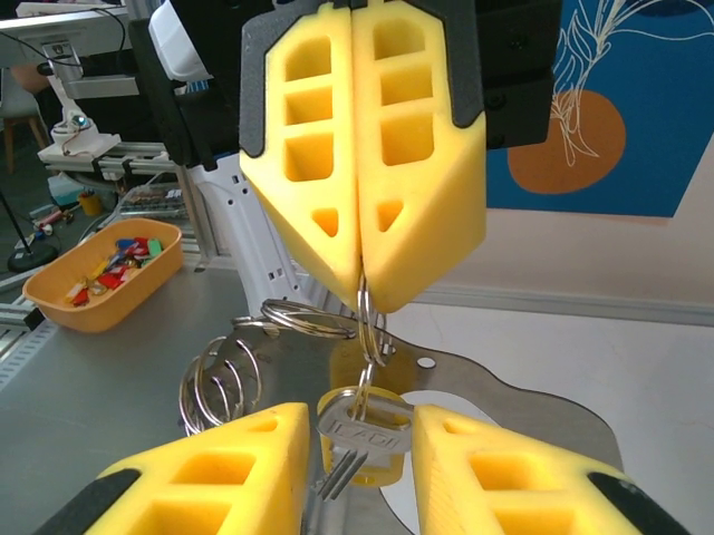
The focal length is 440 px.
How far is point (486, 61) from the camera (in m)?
0.12
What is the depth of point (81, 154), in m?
1.15
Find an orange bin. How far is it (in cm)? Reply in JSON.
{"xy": [48, 287], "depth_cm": 72.0}
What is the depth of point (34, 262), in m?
2.17
